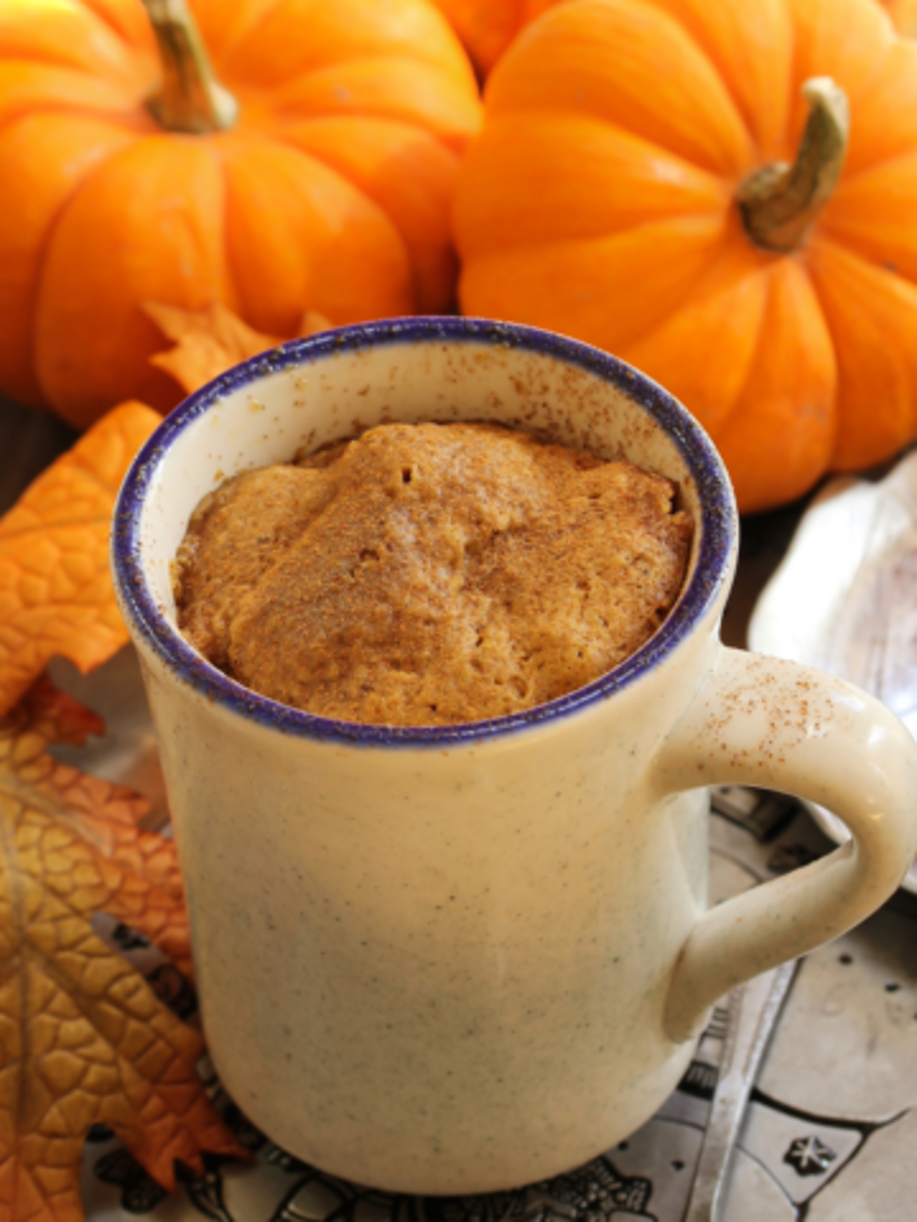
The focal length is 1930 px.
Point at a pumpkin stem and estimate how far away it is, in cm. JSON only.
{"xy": [803, 179], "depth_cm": 34.8}
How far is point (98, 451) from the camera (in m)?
0.348
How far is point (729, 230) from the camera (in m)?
0.365
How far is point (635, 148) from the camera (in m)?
0.361
